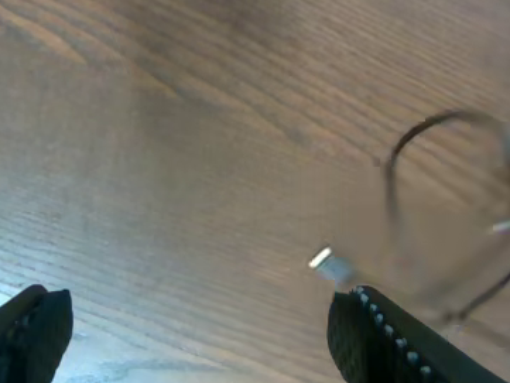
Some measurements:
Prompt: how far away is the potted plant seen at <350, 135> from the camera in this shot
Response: I'd need a view that shows the potted plant, and this one doesn't.

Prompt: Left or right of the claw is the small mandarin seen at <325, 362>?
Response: I can't answer that: there isn't a small mandarin in the photo.

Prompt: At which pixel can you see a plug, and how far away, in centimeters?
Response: <329, 266>, 36.7 cm

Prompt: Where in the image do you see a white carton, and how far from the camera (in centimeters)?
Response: No white carton in view, so I can't say.

